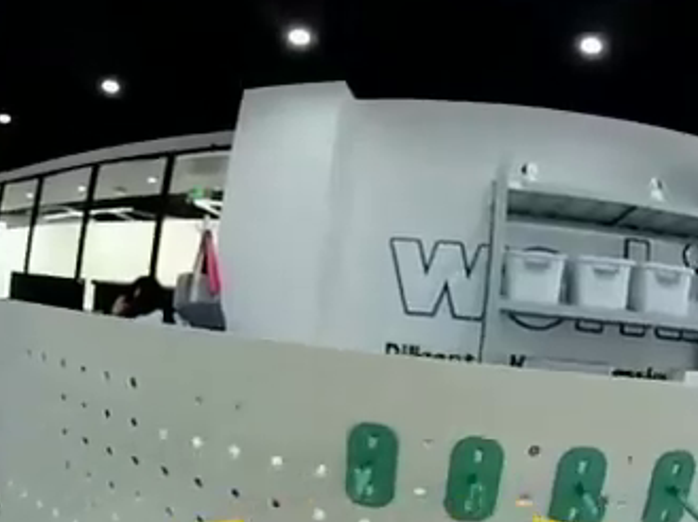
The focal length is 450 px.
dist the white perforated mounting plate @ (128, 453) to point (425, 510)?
19.0 cm
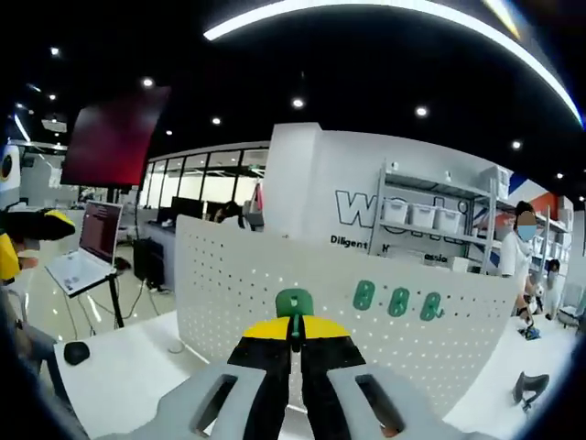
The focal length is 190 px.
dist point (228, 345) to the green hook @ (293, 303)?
33.4 cm
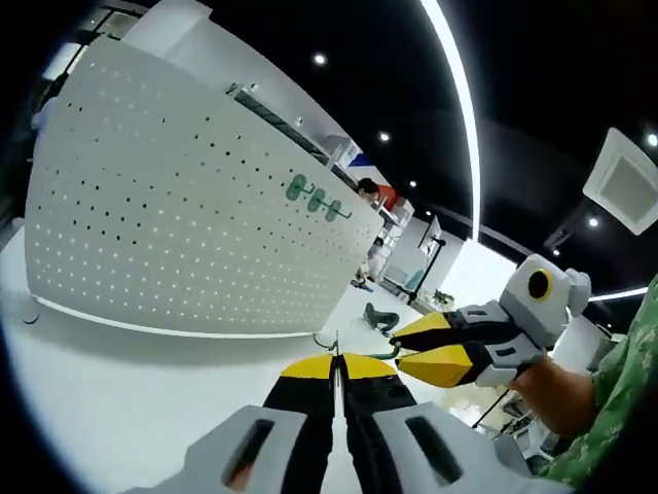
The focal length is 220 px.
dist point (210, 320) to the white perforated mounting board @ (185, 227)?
17.9 cm
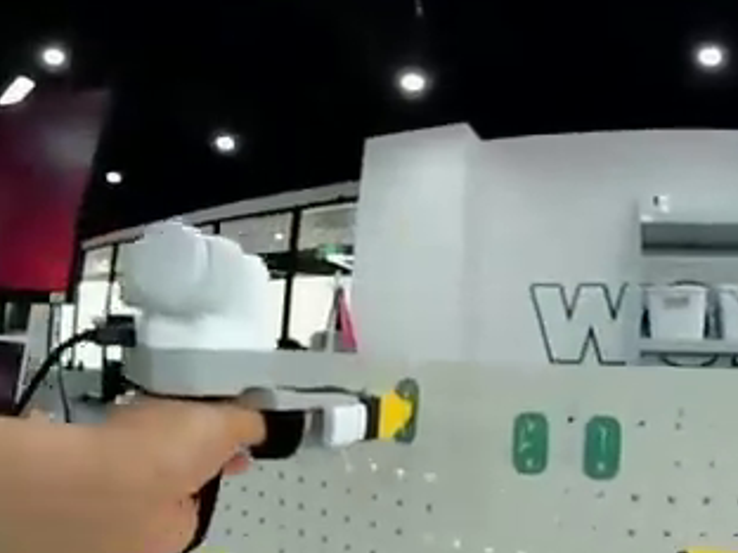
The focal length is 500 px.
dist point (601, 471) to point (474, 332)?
260.4 cm
